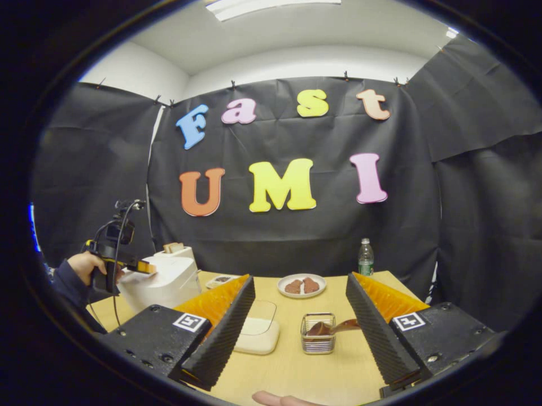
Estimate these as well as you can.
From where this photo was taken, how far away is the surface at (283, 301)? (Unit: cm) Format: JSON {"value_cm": 56.2}
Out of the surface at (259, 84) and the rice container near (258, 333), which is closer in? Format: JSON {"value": "rice container near (258, 333)"}
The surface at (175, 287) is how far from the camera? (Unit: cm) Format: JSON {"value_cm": 38.6}
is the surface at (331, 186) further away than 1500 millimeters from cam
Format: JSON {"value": false}
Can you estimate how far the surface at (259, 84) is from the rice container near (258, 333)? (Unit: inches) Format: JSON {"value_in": 58.6}
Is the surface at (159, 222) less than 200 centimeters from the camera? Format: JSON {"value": true}
